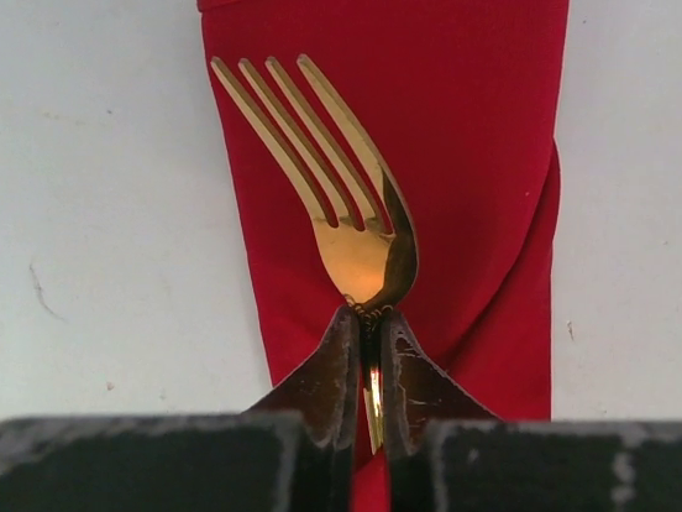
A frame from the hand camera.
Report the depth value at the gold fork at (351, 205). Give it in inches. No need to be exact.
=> In this image, the depth of the gold fork at (351, 205) is roughly 5 in.
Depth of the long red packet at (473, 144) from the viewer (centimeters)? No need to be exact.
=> In camera coordinates, the long red packet at (473, 144) has a depth of 15 cm.
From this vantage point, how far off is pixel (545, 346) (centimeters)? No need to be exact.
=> Pixel (545, 346) sits 17 cm from the camera.
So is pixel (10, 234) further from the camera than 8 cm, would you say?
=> yes
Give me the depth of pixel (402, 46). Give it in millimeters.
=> Pixel (402, 46) appears at a camera distance of 147 mm.
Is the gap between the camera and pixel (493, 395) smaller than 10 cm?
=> no
